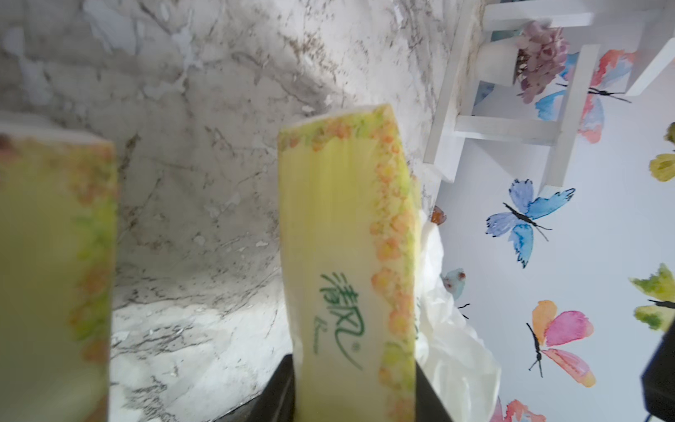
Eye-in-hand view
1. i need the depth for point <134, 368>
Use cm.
About 13.2 cm
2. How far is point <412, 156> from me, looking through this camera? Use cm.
About 35.9 cm
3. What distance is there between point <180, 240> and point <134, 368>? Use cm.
About 5.8 cm
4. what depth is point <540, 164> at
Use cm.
About 47.6 cm
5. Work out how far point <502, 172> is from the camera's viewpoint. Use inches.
About 20.0 in
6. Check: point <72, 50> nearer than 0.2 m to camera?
Yes
